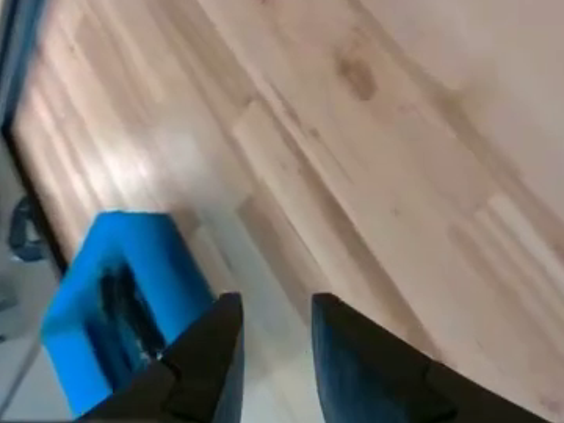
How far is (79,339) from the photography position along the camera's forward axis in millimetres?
610

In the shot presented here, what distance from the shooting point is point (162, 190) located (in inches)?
19.36

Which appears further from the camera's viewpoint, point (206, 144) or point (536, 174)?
point (206, 144)

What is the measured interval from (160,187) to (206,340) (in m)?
0.432

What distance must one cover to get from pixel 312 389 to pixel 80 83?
0.427m

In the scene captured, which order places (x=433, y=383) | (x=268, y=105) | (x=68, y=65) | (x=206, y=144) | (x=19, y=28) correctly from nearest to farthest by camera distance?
(x=433, y=383)
(x=268, y=105)
(x=206, y=144)
(x=68, y=65)
(x=19, y=28)

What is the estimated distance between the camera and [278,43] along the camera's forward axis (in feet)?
1.205

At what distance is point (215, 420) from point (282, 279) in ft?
1.108

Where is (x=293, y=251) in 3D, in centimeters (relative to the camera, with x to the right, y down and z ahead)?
(0.8, 3.0, 38.4)

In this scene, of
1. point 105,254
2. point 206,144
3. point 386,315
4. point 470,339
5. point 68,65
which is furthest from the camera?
point 68,65

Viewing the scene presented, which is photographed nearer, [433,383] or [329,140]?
[433,383]

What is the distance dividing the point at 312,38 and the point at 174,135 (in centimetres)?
17.4

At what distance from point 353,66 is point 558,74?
117 mm

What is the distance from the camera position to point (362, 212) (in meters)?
0.338

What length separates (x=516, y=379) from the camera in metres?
0.283

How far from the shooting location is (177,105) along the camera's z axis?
456 mm

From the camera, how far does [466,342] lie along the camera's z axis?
0.985ft

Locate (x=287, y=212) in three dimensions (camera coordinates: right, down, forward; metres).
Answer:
(0.003, 0.001, 0.382)

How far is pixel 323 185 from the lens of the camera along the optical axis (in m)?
0.356

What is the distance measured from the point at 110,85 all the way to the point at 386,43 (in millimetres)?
329

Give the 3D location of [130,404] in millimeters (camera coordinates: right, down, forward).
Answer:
(-18, 23, 58)

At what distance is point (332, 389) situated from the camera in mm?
88

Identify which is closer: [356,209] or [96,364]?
[356,209]
